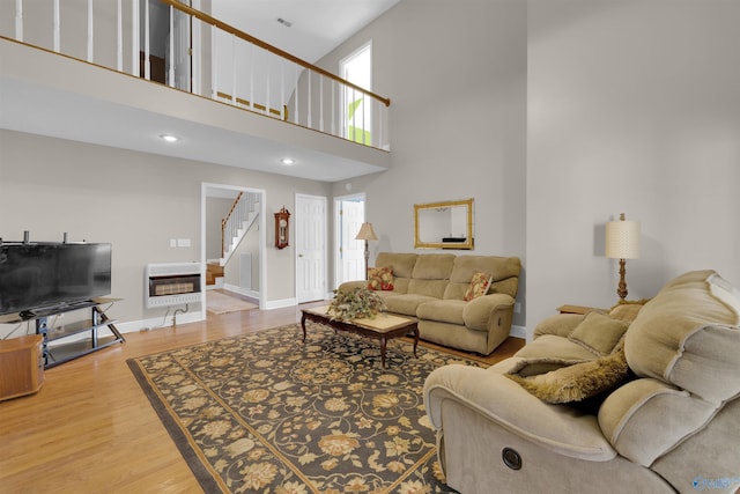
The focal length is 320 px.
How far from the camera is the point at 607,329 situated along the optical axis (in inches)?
77.3

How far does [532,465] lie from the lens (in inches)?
48.0

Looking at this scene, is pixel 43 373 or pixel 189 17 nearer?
pixel 43 373

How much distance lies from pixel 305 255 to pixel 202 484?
16.1ft

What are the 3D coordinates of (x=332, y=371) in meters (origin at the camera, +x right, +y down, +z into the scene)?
(-0.35, 1.16, 2.95)

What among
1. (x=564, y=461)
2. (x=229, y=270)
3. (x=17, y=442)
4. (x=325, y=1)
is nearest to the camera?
(x=564, y=461)

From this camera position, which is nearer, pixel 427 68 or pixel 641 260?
pixel 641 260

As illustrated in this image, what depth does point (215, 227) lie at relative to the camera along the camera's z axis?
31.2 ft

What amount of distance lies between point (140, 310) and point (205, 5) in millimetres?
4464

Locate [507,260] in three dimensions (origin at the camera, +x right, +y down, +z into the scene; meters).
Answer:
(1.74, 0.18, 4.03)

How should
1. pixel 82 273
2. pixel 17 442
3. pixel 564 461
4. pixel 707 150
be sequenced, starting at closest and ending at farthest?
pixel 564 461 → pixel 17 442 → pixel 707 150 → pixel 82 273

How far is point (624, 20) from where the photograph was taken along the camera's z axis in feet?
9.32

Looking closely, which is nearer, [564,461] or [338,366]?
[564,461]

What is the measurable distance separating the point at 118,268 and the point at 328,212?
370 cm

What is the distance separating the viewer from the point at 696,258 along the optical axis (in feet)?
8.39

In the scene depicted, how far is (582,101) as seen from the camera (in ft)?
10.1

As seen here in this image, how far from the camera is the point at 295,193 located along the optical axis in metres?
6.17

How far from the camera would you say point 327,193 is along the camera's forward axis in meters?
6.77

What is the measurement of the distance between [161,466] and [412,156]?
4818mm

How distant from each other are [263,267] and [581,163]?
4924mm

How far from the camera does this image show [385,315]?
3473 mm

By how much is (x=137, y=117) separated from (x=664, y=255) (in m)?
5.08

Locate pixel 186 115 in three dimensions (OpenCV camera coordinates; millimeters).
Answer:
(-1912, -1375, 3320)
